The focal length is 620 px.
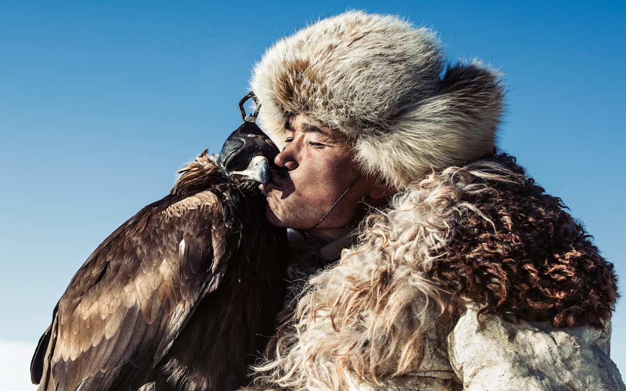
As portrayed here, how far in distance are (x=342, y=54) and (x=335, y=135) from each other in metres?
0.39

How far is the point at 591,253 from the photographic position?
96.5 inches

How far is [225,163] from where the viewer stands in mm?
3104

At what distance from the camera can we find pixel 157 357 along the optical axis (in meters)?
2.76

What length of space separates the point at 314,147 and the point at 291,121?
218mm

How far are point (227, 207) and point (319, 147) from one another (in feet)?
1.73

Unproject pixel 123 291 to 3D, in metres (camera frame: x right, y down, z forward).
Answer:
(-0.92, 0.47, 3.00)

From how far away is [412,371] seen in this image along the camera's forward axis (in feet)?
7.73

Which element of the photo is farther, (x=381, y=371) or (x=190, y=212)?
(x=190, y=212)

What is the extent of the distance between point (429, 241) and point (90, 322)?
1.75 m

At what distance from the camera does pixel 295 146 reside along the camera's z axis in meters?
3.03

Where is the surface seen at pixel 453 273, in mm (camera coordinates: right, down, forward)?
(525, 293, 2299)

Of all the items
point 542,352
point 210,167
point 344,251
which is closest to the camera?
point 542,352

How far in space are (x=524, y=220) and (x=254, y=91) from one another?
1513 mm

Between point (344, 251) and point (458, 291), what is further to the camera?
point (344, 251)

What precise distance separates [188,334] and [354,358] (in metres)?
0.85

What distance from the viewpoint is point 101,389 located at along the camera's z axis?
2.83 m

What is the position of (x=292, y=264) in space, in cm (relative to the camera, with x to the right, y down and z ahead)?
(-11, 36, 324)

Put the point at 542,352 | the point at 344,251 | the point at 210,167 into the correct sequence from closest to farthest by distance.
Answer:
the point at 542,352 → the point at 344,251 → the point at 210,167

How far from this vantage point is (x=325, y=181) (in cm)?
296

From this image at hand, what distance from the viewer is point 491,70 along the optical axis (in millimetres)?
2863

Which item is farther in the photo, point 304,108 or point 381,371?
point 304,108

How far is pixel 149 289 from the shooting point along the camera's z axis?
2908 millimetres
